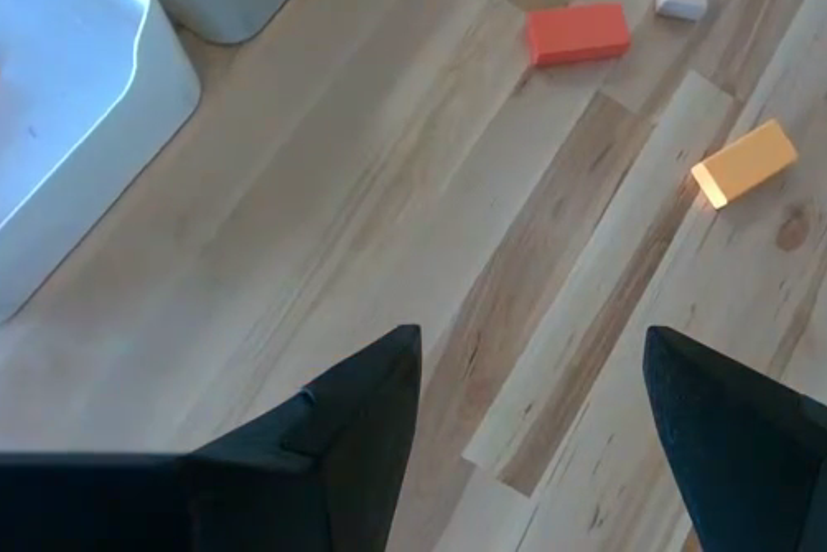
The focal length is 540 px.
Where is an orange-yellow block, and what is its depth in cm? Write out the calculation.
Location: (740, 167)
Endpoints: (702, 190), (786, 138)
Size in pixels = √((786 − 702)² + (190 − 138)²) = 99 px
True size ≈ 6.3 cm
Depth = focal length × true size ÷ size in pixels = 540 × 6.3 ÷ 99 = 34.4 cm
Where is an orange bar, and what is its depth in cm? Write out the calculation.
Location: (579, 33)
Endpoints: (530, 40), (626, 27)
Size in pixels = √((626 − 530)² + (40 − 27)²) = 97 px
True size ≈ 6.0 cm
Depth = focal length × true size ÷ size in pixels = 540 × 6.0 ÷ 97 = 33.4 cm
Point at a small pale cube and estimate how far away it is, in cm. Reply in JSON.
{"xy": [689, 7], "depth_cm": 33.9}
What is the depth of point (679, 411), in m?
0.091
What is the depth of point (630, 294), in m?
0.311
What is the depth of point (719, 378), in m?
0.081
